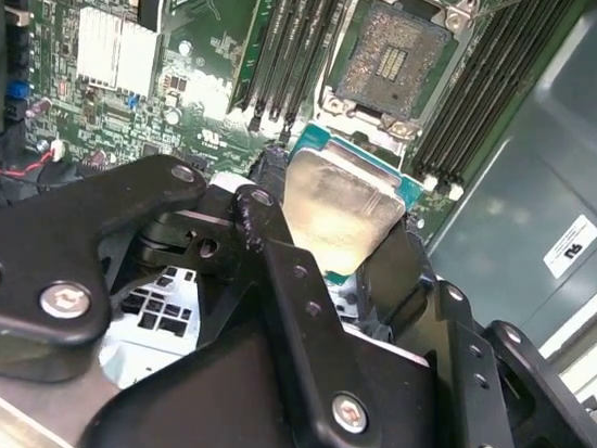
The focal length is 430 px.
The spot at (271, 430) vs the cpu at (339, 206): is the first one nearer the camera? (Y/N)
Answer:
Y.
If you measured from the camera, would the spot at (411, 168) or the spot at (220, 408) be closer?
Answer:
The closer one is the spot at (220, 408).
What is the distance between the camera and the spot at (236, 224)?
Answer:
Roughly 4.2 inches.
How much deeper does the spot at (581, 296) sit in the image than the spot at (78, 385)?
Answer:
Around 4.8 inches, I think.
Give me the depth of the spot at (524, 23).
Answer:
That's 9.8 inches.
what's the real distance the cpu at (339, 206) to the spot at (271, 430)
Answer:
About 3.6 inches.
